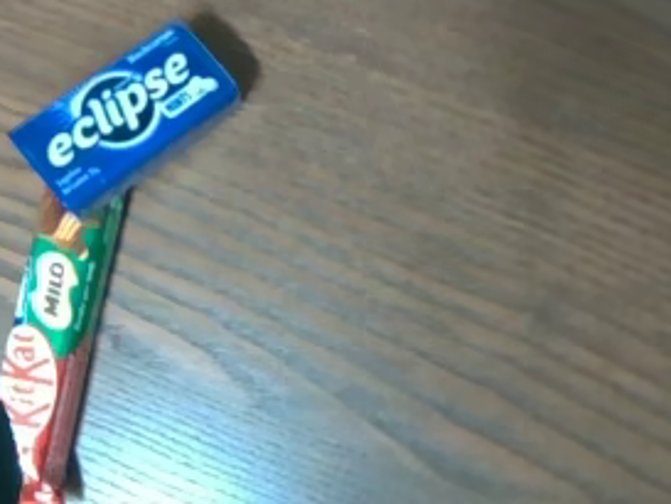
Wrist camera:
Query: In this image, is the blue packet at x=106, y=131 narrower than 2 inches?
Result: yes
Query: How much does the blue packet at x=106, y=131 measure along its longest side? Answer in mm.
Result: It's 76 millimetres long.
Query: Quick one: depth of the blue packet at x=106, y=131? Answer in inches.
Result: Looks like 11.4 inches.
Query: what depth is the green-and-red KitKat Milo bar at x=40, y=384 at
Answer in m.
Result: Roughly 0.293 metres.
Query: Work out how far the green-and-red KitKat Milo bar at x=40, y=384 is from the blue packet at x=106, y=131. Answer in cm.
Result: Best guess: 9.6 centimetres.
